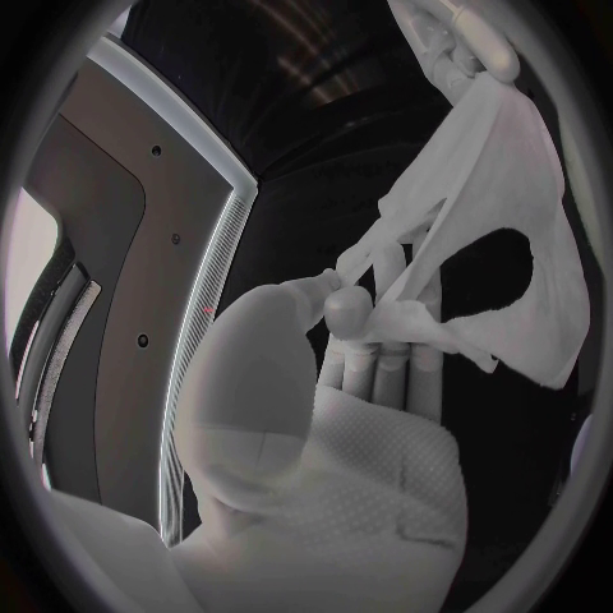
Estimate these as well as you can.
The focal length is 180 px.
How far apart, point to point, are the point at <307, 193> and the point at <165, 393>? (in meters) Roughly 1.367 meters in a straight line.
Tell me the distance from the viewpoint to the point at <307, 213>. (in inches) Roughly 37.1 inches from the viewpoint.
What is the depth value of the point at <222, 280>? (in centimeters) Approximately 116.8 centimeters.
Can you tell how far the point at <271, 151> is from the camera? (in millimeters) 1203 millimeters or so.
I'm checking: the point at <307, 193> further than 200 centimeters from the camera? no
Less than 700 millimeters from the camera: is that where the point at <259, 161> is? no
